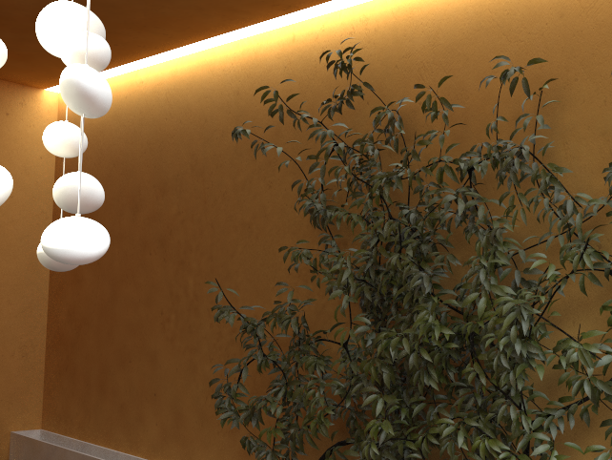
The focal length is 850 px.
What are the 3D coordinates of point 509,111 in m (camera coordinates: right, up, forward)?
(0.88, 0.51, 3.73)

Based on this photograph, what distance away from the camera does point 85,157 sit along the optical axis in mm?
6222

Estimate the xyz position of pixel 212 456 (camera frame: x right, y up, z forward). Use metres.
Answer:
(-0.55, -1.34, 4.92)

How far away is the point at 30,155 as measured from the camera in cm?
639

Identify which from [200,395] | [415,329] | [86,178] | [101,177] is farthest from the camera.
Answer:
[101,177]

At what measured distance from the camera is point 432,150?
400 centimetres

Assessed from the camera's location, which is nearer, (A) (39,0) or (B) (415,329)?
(B) (415,329)

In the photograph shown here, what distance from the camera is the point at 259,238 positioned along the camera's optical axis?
15.7 feet

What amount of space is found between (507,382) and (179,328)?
2.50m

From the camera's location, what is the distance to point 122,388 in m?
5.64

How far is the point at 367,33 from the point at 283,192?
957mm

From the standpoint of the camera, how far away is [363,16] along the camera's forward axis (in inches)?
173

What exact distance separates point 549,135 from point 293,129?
1555mm

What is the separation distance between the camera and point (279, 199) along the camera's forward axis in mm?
4706

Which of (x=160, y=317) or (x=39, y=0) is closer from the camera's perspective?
(x=39, y=0)

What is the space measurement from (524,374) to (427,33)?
1.80 m

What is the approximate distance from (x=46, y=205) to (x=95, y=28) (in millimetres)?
5304

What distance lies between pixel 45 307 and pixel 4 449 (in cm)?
109

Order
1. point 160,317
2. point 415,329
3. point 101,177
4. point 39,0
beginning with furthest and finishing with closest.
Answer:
point 101,177 > point 160,317 > point 39,0 > point 415,329

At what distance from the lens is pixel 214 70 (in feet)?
17.1

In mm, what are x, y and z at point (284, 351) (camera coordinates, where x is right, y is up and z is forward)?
(-117, -662, 4572)

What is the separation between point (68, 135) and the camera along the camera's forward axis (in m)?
1.40

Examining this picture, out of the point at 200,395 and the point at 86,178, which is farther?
the point at 200,395
